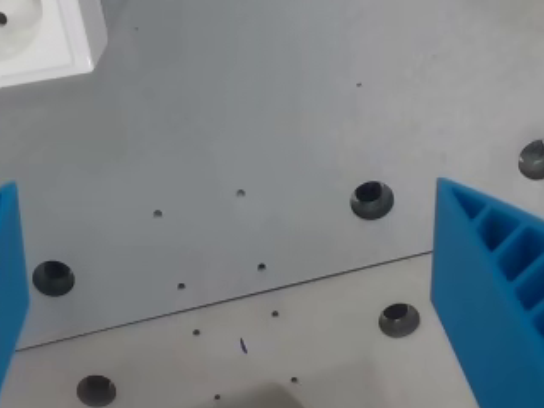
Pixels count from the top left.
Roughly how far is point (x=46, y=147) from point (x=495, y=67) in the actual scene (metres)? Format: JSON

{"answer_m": 0.182}

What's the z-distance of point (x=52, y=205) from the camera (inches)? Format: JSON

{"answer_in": 16.8}

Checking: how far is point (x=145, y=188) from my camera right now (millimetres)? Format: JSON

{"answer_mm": 426}

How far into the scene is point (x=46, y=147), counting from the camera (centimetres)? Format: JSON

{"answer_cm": 41.6}

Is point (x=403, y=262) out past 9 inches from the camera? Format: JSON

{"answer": true}

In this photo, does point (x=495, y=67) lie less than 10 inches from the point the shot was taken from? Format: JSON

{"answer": false}

